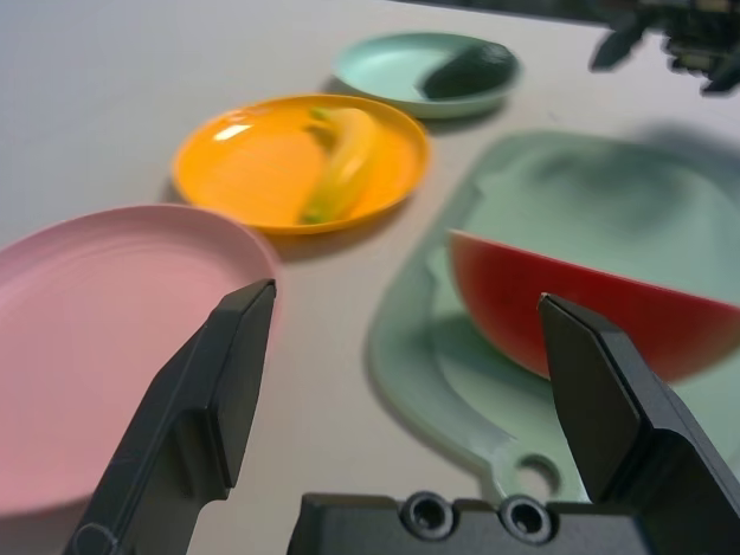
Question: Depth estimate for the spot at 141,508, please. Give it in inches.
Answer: 2.6 inches from the camera.

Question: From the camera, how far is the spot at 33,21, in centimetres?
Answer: That's 70.5 centimetres.

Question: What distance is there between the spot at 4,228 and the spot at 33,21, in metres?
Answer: That's roughly 0.557 metres.

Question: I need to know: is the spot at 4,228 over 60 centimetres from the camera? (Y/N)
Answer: N.

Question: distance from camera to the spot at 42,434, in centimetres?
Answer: That's 22.2 centimetres.

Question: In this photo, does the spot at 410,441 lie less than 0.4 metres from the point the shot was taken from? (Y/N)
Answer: Y.

